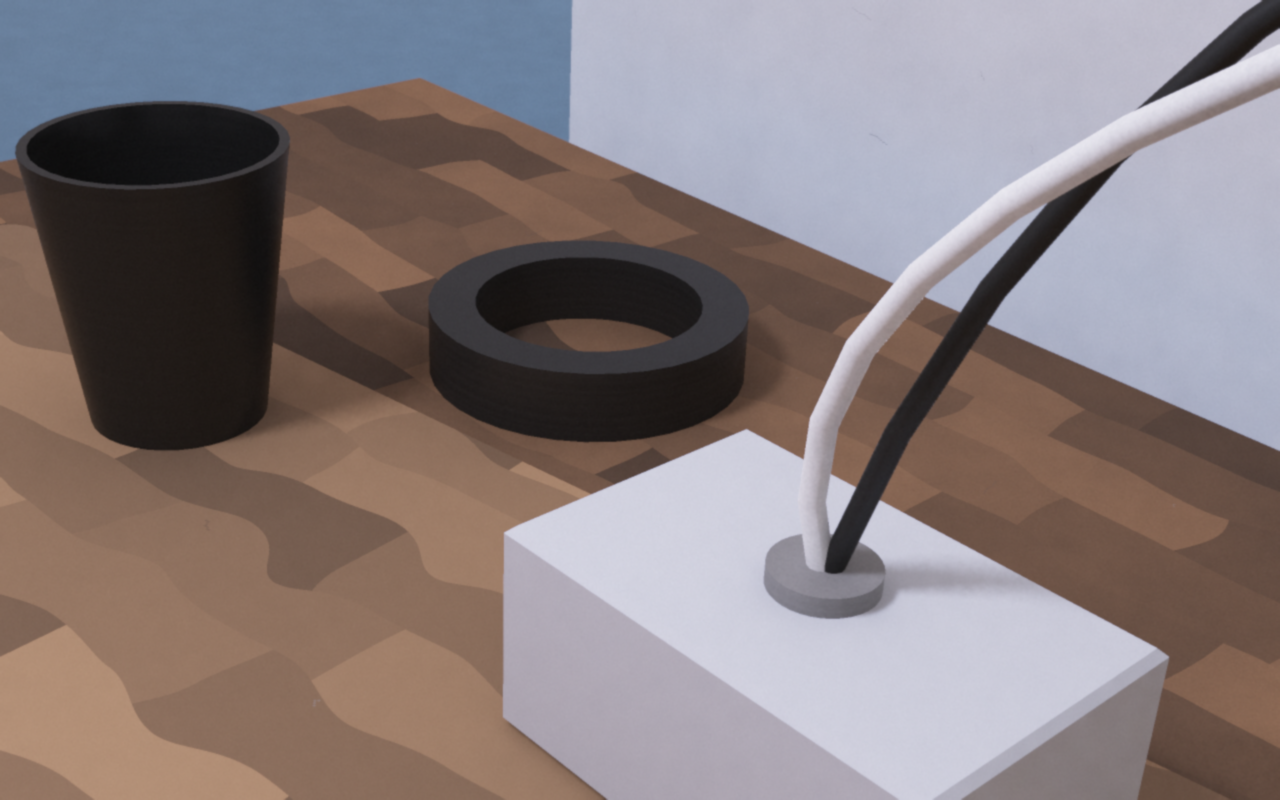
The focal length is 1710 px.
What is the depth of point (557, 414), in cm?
53.1
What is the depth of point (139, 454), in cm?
51.3
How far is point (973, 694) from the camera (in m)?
0.334
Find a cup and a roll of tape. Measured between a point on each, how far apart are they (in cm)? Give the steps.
Cup: pixel (163, 262), depth ≈ 47.9 cm
Roll of tape: pixel (583, 380), depth ≈ 52.5 cm
Gap in the image plane ≈ 12.1 cm
Depth gap = 52.5 - 47.9 = 4.6 cm
Distance = √(gap in the image plane² + depth gap²) = √(12.1² + 4.6²) = 12.9 cm
